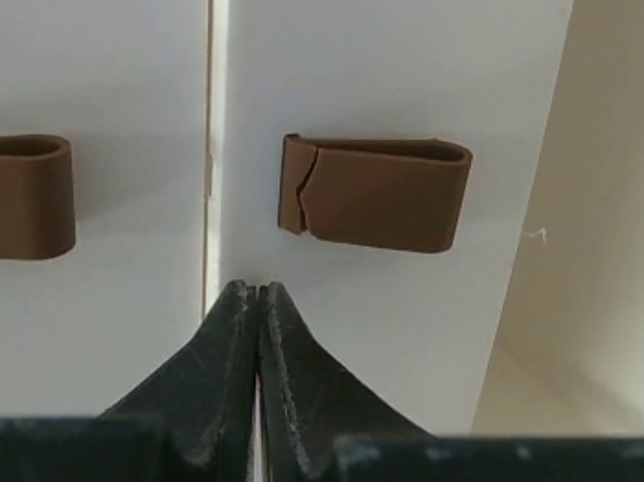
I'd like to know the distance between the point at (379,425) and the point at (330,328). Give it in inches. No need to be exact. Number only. 3
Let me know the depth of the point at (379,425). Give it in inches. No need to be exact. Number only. 3
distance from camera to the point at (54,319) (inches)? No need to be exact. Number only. 6
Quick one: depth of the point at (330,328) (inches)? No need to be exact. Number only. 7
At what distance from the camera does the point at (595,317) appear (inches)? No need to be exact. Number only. 9
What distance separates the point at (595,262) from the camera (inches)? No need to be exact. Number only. 9
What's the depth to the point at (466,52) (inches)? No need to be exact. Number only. 6
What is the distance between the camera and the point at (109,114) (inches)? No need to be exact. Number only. 5
